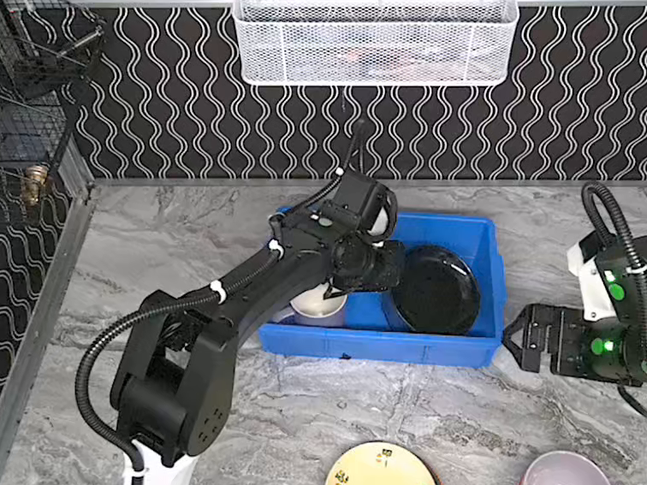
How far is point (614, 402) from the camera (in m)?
0.946
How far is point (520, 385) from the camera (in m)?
0.964
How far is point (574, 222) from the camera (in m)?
1.170
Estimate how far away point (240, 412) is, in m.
0.934
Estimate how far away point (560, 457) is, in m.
0.808
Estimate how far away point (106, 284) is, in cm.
107.7
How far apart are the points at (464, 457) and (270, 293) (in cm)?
44.1
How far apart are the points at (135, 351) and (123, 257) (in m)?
0.611
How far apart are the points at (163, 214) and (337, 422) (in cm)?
52.1
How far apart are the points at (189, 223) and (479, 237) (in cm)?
52.1
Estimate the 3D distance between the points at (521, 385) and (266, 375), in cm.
38.8
